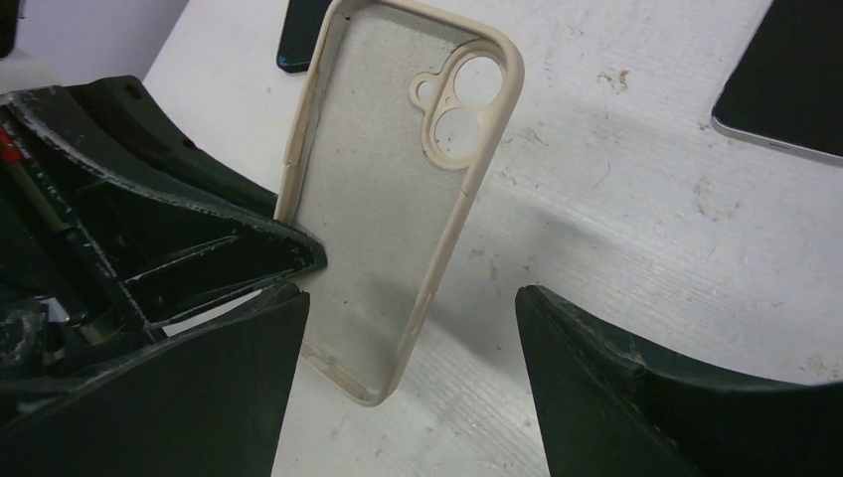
**Question:** How far do the fingertips need to slide left or right to match up with the beige case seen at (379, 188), in centimetres?
**Answer:** left: 1.1

**Question:** How far away from the fingertips is the phone seen at (299, 44), in centimetres? Just the number.
**Answer:** 32.5

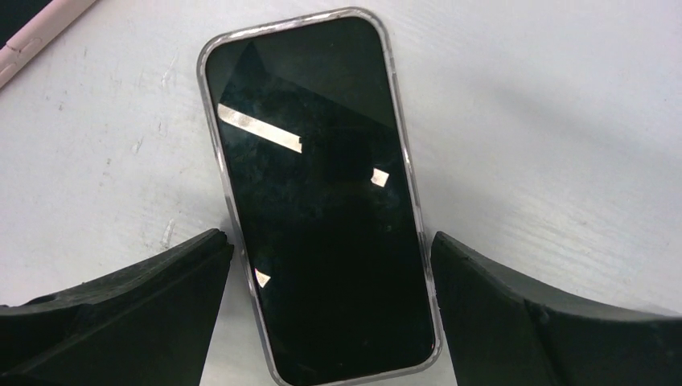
**Question:** How far do the fingertips need to slide left or right to match up with the phone seen at (297, 74), in centimetres?
**Answer:** left: 1.2

